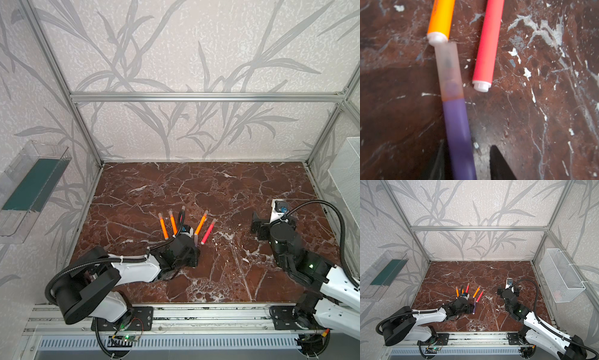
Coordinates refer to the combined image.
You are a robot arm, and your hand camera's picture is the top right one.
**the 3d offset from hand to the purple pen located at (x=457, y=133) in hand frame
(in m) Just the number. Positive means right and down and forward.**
(-0.005, -0.013, +0.006)

